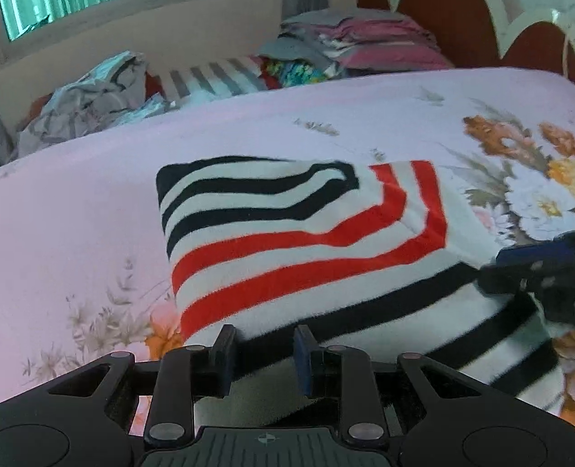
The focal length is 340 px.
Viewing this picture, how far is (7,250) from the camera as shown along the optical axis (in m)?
0.289

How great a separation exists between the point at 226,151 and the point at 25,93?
166.0 cm

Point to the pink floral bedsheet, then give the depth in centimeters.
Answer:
(40,220), 32.3 centimeters

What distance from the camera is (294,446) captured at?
0.056 meters

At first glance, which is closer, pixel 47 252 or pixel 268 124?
pixel 47 252

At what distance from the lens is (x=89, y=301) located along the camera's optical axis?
244mm

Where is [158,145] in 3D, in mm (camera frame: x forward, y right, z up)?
(418, -170, 120)

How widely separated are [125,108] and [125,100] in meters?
0.041

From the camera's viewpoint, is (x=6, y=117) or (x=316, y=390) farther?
(x=6, y=117)

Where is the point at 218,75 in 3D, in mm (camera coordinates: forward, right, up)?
(1425, -310, 737)

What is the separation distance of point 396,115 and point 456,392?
1.482 feet

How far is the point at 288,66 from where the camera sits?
1.171 metres

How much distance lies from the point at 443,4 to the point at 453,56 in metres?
0.238

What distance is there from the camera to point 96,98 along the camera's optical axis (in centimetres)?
106.3

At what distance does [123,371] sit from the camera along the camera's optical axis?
79 millimetres

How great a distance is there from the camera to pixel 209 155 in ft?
1.285

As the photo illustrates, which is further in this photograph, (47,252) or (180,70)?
(180,70)

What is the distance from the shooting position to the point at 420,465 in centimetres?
4.7
